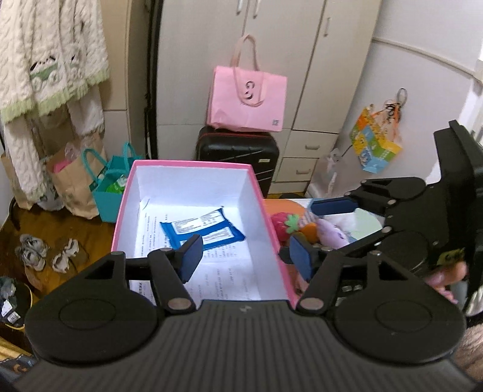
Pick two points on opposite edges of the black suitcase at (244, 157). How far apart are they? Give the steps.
Real size: about 36.2 cm
Opposite edges: (197, 144), (275, 167)
Size in the image = sqrt((275 - 197)^2 + (167 - 144)^2) = 81 px
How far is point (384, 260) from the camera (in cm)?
7.9
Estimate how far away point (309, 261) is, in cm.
10.4
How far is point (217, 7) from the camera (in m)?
0.698
